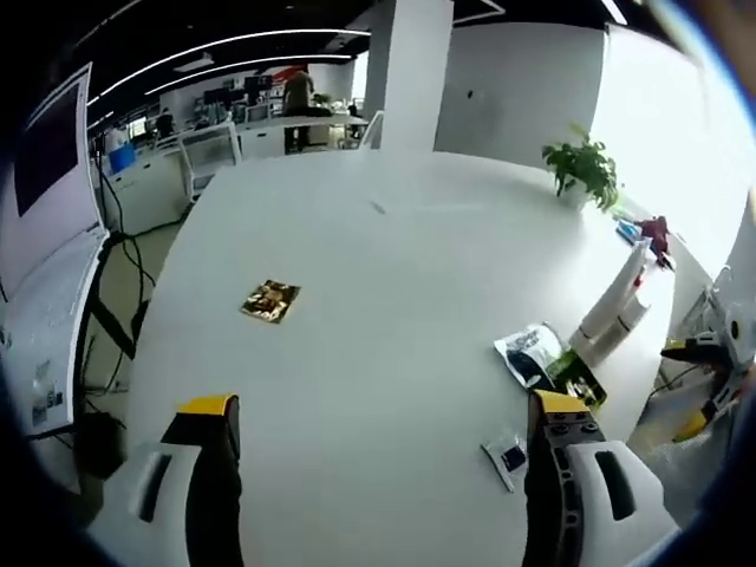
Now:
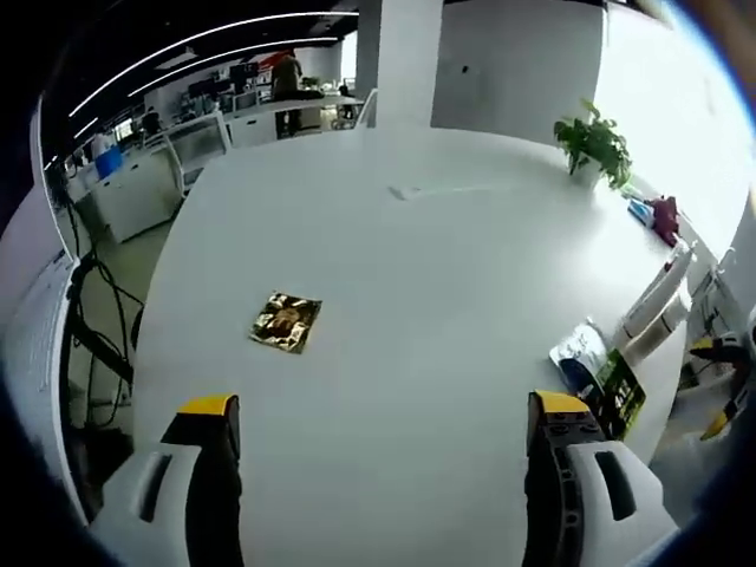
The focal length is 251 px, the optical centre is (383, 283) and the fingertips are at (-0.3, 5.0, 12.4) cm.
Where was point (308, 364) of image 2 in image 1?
[286, 334]
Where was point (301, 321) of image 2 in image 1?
[283, 301]
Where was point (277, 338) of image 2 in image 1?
[262, 312]
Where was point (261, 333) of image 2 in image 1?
[250, 308]
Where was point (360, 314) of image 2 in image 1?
[332, 299]
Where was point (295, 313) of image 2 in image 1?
[279, 295]
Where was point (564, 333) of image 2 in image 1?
[514, 329]
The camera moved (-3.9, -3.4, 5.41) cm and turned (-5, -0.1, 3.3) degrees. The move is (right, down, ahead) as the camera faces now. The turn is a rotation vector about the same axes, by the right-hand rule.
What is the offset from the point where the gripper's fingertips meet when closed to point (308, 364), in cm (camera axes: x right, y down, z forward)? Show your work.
Match in image 1: (286, 334)
Lens distortion: small
With the camera's turn undone = (286, 334) rotated by (5, 0.1, -3.3) degrees = (290, 317)
Parallax in y = 317 - 364 = -47 px
Pixels from centre = 317 - 283 = 34 px
Depth = (focal length × move down - pixels from centre × move ahead) / parallax = (251 × (-3.4) - 34 × 5.41) / (-47) = (-853.4 - 183.94) / (-47) = -1037.34 / (-47) = 22.1 cm
Right of the camera ≈ -7.0 cm
Down from the camera ≈ 7.6 cm
Offset = (right, down, depth) - fingertips = (-7.0, 7.6, 22.1) - (-0.3, 5.0, 12.4) = (-6.7, 2.6, 9.7) cm
Is that point where the fingertips would close? no
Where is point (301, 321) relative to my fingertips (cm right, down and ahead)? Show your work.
Match in image 1: (283, 301)
Lens distortion: small
With the camera's turn undone = (283, 301) rotated by (5, 0.1, -3.3) degrees = (284, 285)
Parallax in y = 285 - 321 = -36 px
Pixels from centre = 285 - 283 = 2 px
Depth = (focal length × move down - pixels from centre × move ahead) / parallax = (251 × (-3.4) - 2 × 5.41) / (-36) = (-853.4 - 10.82) / (-36) = -864.22 / (-36) = 24.0 cm
Right of the camera ≈ -8.2 cm
Down from the camera ≈ 3.8 cm
Offset = (right, down, depth) - fingertips = (-8.2, 3.8, 24.0) - (-0.3, 5.0, 12.4) = (-7.9, -1.2, 11.6) cm
Is that point where the fingertips would close? no
